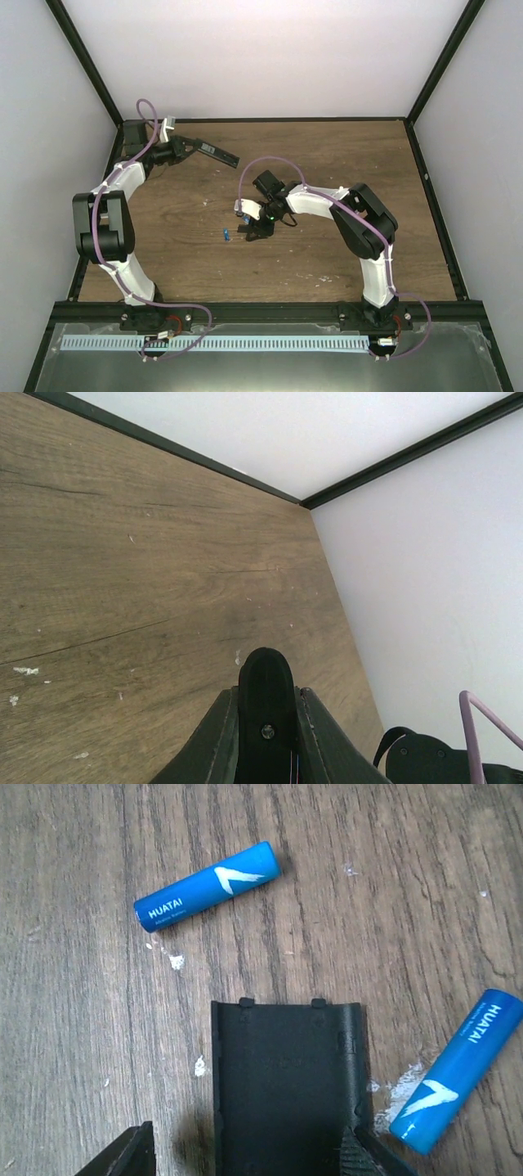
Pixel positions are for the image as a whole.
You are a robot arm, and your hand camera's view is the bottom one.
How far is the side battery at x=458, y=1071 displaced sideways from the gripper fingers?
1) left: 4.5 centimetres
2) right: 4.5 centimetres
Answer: 2
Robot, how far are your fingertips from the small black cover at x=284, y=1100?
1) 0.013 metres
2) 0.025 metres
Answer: 1
